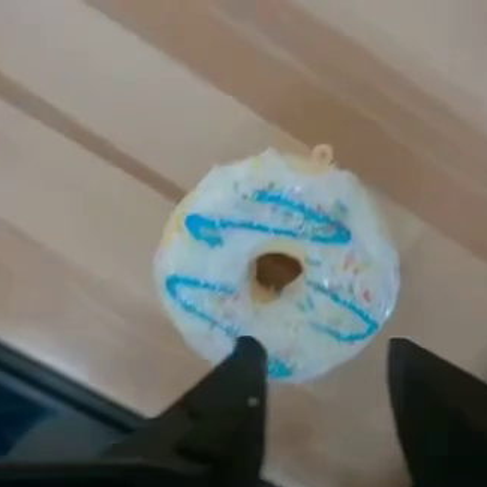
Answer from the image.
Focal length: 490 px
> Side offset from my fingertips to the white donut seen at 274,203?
Best guess: 1.3 cm left.
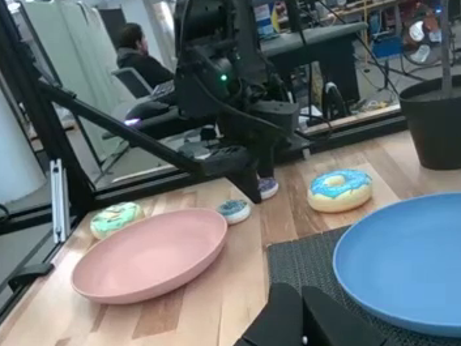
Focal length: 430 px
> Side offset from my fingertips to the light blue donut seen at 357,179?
Best guess: 10.8 cm right.
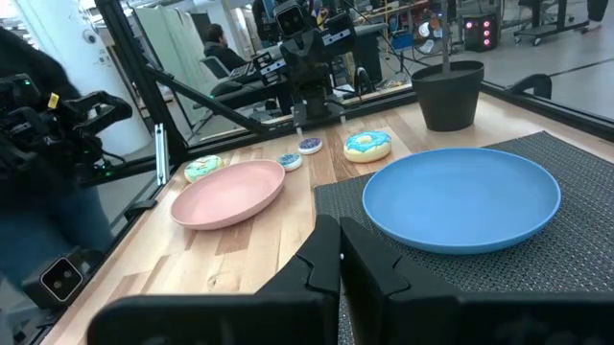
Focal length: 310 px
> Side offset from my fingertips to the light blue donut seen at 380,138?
Best guess: 10.8 cm right.
